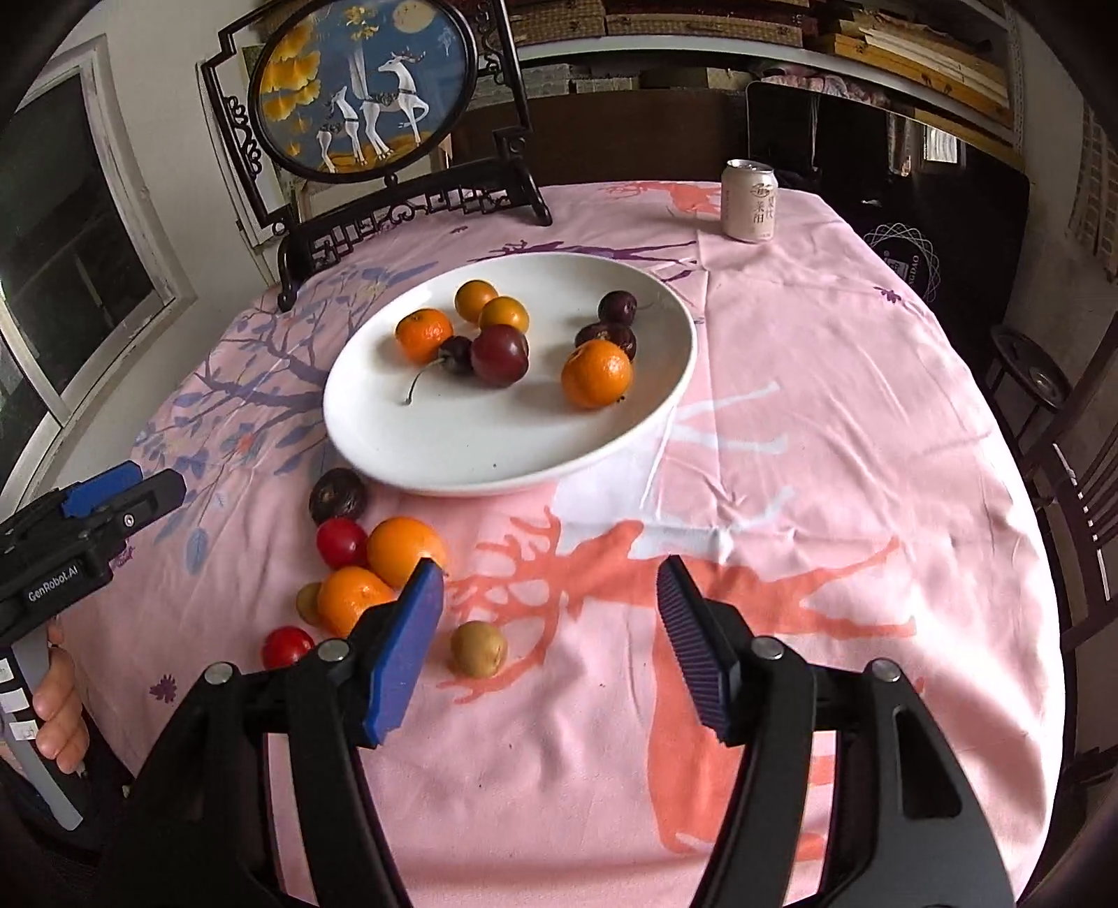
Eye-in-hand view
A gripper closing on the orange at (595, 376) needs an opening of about 42 mm.
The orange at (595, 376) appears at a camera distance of 234 mm.
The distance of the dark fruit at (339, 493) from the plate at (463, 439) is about 82 mm.
